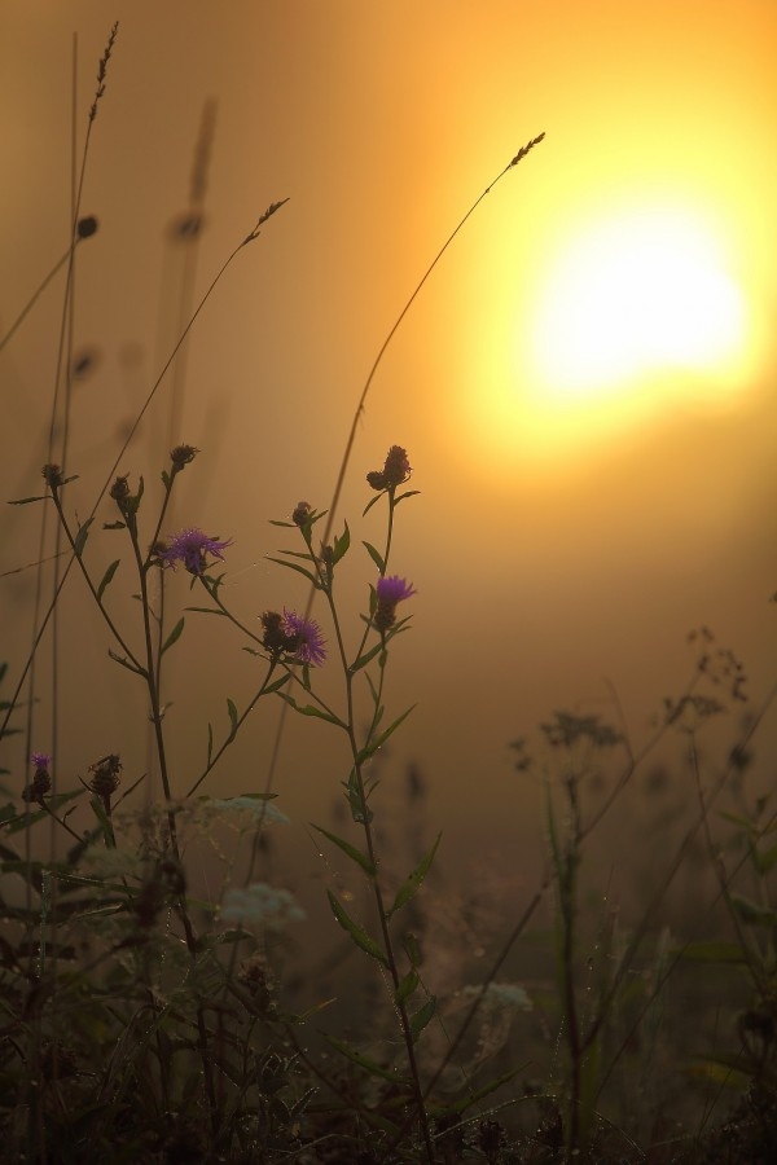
the wildflower at x=192, y=550-the green leaf at x=413, y=880 closer to camera - The green leaf
the narrow leaf at x=365, y=1062 observed depth - 62.3 centimetres
lens-to-surface at x=109, y=898 distance - 65.3 centimetres
the surface at x=109, y=898–the wildflower at x=192, y=550 distance - 17.7 centimetres
depth of the surface at x=166, y=830 - 63.1 centimetres
measured depth of the surface at x=760, y=957 - 67.5 centimetres
